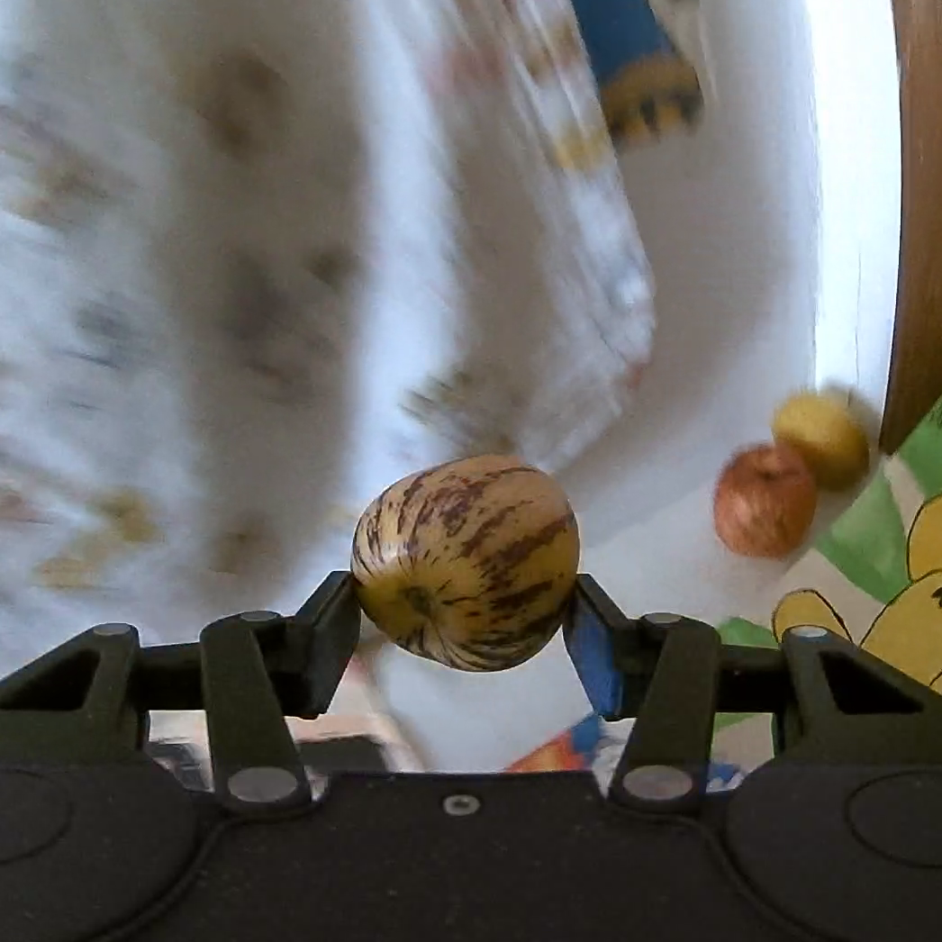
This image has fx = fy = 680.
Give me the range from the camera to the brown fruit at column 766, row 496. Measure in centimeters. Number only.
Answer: 34.7
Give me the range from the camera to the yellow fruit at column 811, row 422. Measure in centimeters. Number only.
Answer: 37.4
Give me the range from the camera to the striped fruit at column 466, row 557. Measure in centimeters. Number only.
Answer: 11.4
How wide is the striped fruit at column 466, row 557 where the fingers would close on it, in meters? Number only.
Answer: 0.042
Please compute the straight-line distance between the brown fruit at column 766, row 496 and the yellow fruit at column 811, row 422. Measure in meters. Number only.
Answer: 0.066
